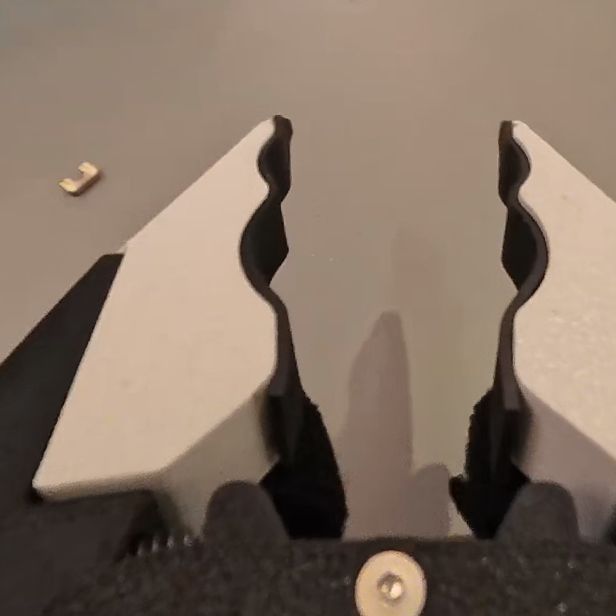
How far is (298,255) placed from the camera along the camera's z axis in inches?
8.94

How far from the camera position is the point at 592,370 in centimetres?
7.1

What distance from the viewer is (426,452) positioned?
199 mm

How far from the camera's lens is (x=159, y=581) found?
0.059 meters

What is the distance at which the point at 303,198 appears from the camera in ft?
0.773

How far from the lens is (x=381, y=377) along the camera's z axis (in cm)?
20.8

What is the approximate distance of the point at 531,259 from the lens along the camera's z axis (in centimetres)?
9.2

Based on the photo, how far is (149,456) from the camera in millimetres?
72

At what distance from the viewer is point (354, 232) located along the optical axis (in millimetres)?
228
